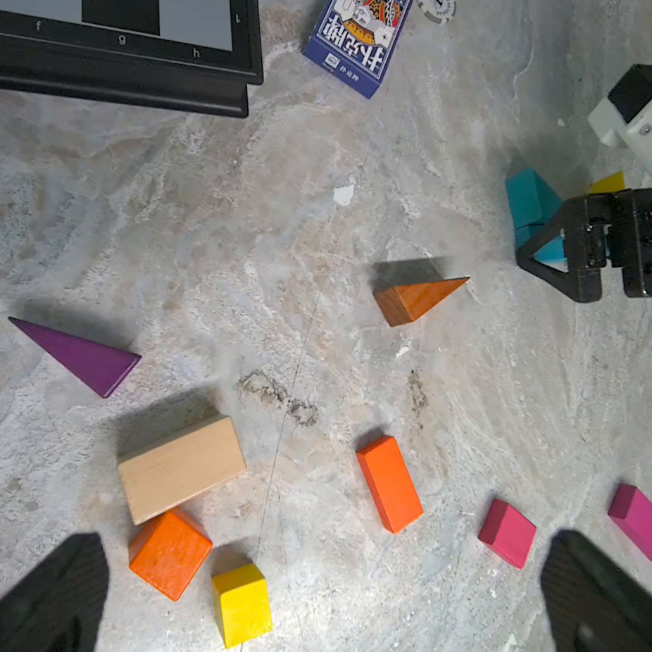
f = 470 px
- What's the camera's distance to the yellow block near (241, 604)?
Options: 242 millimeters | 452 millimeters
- 242 millimeters
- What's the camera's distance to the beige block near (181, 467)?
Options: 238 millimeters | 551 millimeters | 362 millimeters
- 238 millimeters
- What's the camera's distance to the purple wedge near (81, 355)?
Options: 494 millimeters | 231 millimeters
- 231 millimeters
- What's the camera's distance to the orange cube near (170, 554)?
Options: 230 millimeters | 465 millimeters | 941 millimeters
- 230 millimeters
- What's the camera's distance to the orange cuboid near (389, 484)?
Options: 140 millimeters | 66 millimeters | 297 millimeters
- 297 millimeters
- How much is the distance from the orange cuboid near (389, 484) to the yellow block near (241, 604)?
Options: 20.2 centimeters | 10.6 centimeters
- 10.6 centimeters
